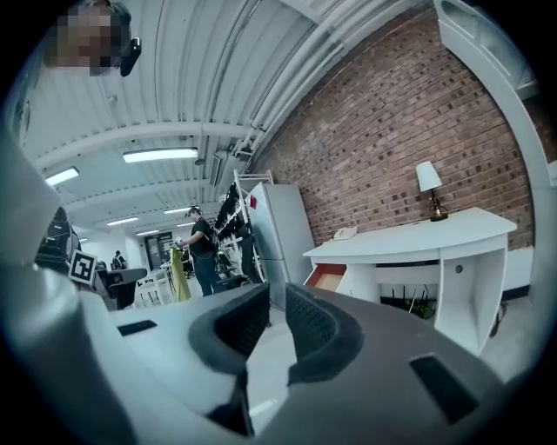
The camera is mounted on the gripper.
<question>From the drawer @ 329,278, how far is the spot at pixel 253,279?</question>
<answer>0.78 metres</answer>
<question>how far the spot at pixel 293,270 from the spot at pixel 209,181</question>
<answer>3.28 metres</answer>
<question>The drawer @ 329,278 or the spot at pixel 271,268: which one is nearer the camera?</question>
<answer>the drawer @ 329,278</answer>
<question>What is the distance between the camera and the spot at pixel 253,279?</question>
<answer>1.32 metres</answer>
